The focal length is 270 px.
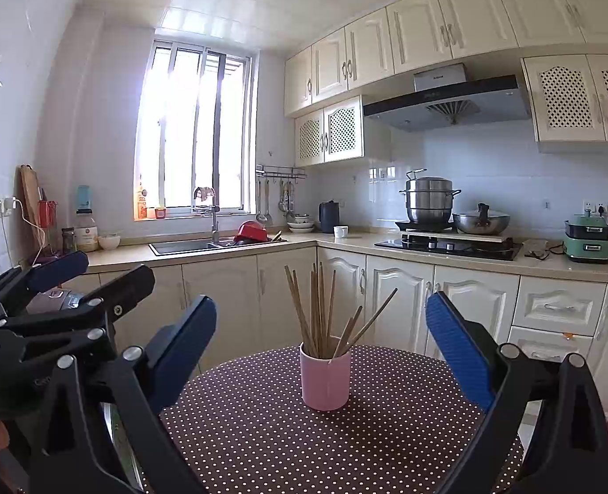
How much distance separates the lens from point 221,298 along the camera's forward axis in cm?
152.4

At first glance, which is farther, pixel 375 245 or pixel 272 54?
pixel 272 54

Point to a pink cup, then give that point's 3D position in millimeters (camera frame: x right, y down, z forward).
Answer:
(325, 381), at (33, 225, 415)

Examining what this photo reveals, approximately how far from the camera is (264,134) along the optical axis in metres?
2.25

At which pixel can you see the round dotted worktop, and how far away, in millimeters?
(319, 454), 327 millimeters

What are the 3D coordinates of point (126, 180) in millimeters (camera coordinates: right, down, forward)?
(-1247, -424, 1565)

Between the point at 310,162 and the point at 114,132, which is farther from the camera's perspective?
the point at 310,162

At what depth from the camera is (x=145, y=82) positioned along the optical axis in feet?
4.97

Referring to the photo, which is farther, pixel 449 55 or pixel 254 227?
pixel 254 227

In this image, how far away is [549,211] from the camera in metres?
1.18

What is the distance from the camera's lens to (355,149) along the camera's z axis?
1.88 meters

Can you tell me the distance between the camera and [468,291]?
1094 mm

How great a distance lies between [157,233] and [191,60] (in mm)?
1472

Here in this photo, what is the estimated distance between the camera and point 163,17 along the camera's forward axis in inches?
50.69

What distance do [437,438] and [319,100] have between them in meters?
2.20

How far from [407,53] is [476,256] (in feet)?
4.28

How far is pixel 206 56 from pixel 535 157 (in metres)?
2.66

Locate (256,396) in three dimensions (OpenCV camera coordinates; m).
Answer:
(-0.095, 0.293, 0.472)

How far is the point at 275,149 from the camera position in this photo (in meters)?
2.34
